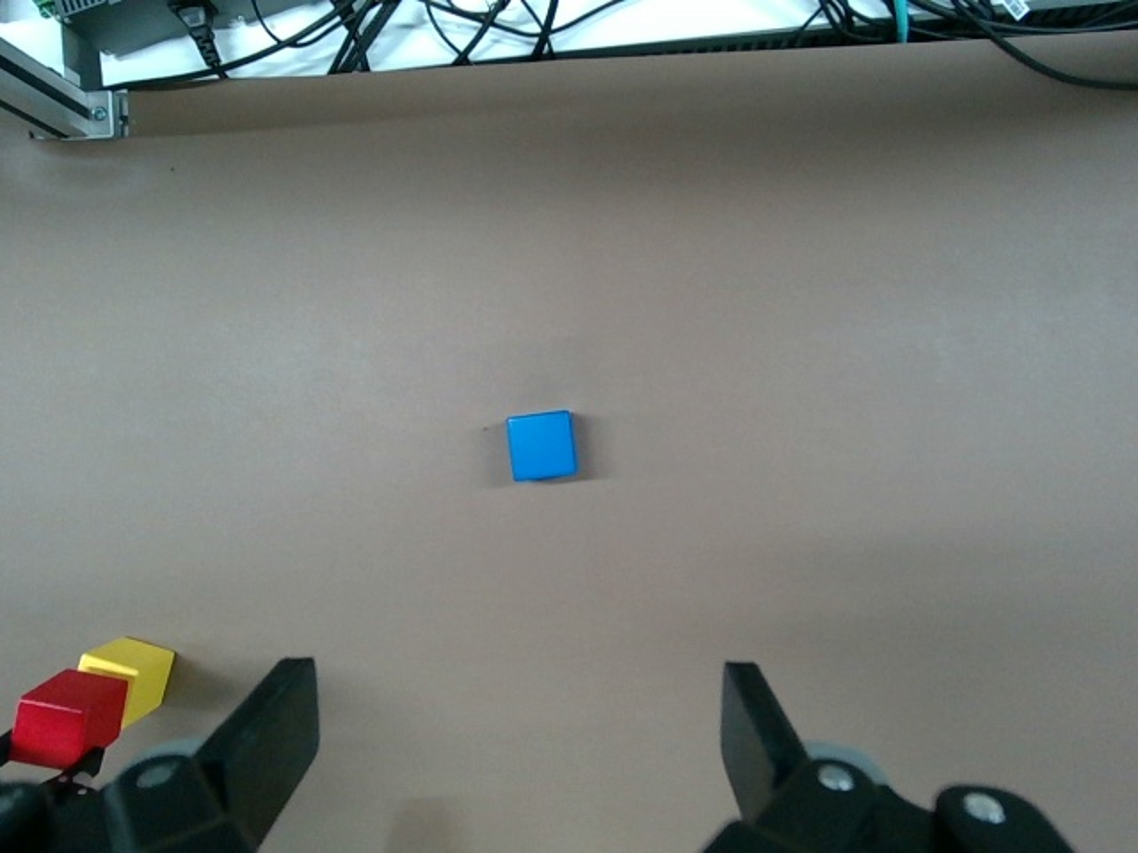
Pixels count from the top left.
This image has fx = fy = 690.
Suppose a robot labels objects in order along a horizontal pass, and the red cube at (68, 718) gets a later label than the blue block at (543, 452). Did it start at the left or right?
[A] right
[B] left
A
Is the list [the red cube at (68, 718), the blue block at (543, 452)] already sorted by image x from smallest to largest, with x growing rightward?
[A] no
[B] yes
B
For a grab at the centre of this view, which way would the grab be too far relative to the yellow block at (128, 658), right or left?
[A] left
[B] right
B
